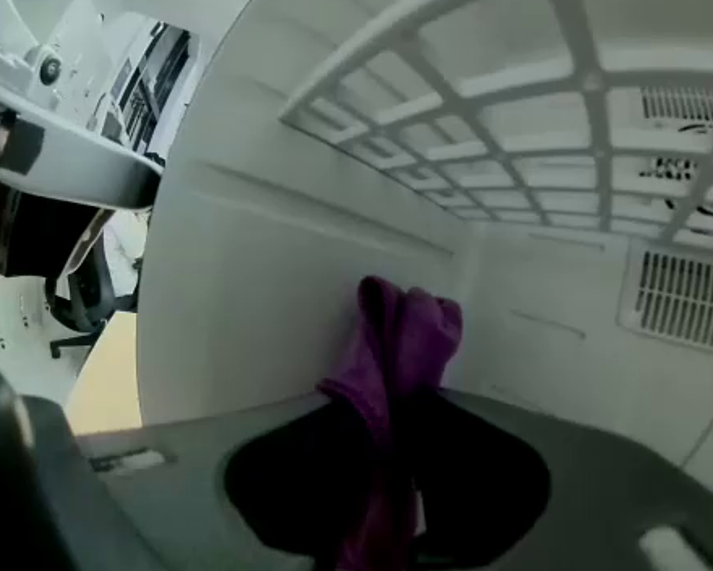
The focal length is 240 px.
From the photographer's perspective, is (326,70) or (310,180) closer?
(326,70)

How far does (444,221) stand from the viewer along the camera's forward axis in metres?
0.166

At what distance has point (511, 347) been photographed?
0.155 meters

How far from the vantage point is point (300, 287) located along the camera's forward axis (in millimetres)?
118

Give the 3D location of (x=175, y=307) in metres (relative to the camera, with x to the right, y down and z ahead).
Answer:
(-0.073, 0.010, 0.090)

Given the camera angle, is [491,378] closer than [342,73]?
No

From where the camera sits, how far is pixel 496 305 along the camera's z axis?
16.8 cm

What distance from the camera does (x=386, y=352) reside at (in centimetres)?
9.6

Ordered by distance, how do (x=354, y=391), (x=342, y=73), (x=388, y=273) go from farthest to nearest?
1. (x=388, y=273)
2. (x=354, y=391)
3. (x=342, y=73)

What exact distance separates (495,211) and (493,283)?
0.191ft

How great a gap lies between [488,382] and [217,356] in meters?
0.176

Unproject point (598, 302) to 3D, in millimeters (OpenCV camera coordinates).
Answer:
(151, 15, 111)

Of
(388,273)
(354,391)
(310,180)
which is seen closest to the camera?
(354,391)

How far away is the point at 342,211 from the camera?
4.77 inches

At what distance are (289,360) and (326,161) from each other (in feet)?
0.325

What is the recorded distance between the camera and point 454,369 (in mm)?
188

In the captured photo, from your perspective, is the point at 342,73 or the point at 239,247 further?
the point at 239,247

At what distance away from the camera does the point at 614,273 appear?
0.340ft

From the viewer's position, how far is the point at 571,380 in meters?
0.120

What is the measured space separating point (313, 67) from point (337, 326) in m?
0.132

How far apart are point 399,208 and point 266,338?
0.101m

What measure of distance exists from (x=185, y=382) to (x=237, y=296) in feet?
0.148

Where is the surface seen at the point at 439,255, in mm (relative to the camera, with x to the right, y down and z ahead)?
(61, -22, 172)
